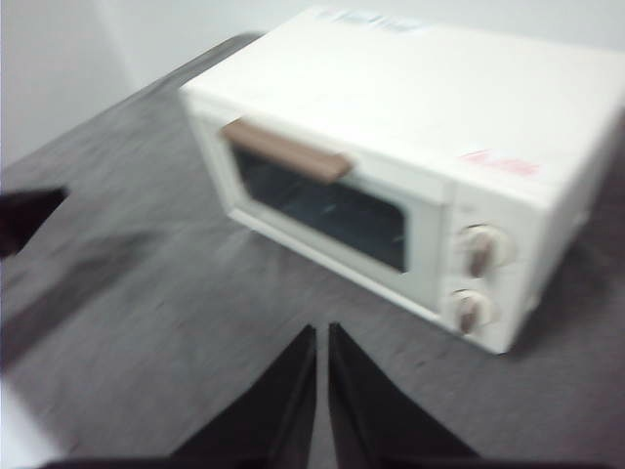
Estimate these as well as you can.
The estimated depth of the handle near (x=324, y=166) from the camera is 34.5cm.
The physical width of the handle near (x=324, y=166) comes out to 2.5cm.
